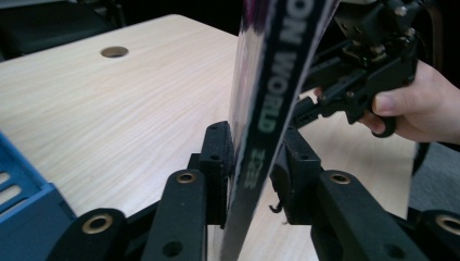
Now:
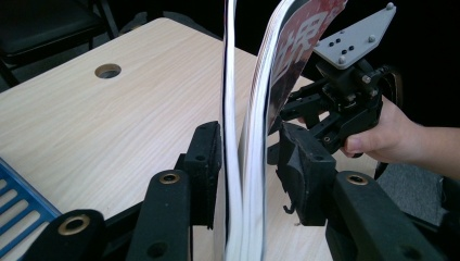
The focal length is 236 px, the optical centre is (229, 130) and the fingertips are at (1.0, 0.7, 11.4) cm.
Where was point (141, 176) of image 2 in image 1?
[136, 147]
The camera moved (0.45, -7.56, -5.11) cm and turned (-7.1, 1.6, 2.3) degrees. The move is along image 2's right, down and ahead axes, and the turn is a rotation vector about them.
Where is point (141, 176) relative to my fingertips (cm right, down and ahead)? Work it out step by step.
Match in image 1: (136, 147)
Lens distortion: small
Without the rotation = (136, 147) rotated by (7.1, -1.6, -2.3) degrees = (129, 122)
Shift in y = 122 − 176 = -54 px
Pixels from centre = 122 − 130 = -8 px
Depth = (focal length × move down − pixels from centre × move ahead) ÷ shift = (236 × (-7.56) − (-8) × (-5.11)) ÷ (-54) = (-1784.16 − 40.88) ÷ (-54) = -1825.04 ÷ (-54) = 33.8 cm
Right of the camera = (x − centre x) × depth ÷ focal length = (141 − 229) × 33.8 ÷ 236 = -12.6 cm
Down from the camera = (y − centre y) × depth ÷ focal length = (176 − 130) × 33.8 ÷ 236 = 6.6 cm
From the fingertips = (right, down, depth) − fingertips = (-12.6, 6.6, 33.8) − (1.0, 0.7, 11.4) = (-13.6, 5.9, 22.4) cm
Between the fingers? no
